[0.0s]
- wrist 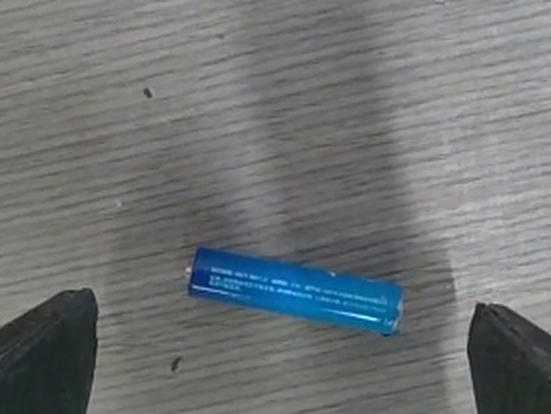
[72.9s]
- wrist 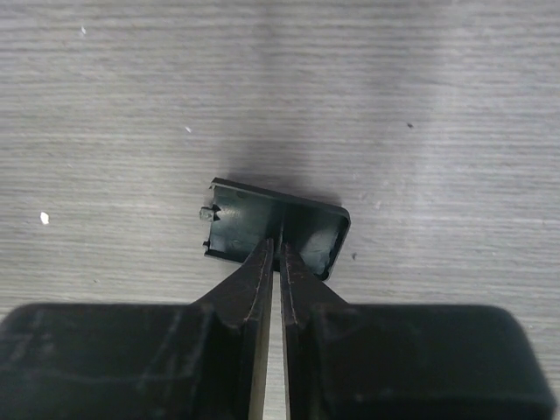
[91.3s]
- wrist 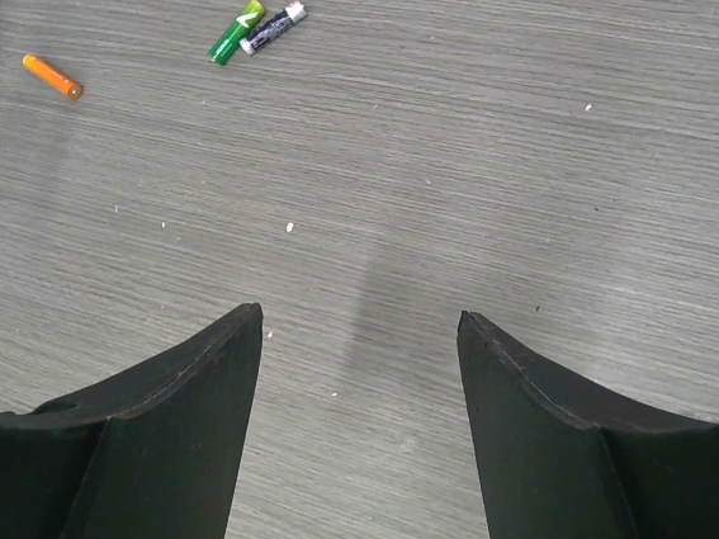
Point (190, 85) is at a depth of 30 cm.
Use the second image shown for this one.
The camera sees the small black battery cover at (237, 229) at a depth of 15 cm.
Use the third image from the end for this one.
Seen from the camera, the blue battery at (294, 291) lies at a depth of 15 cm.
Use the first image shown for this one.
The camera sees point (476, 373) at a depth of 15 cm.
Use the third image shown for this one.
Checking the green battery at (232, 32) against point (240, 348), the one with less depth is point (240, 348).
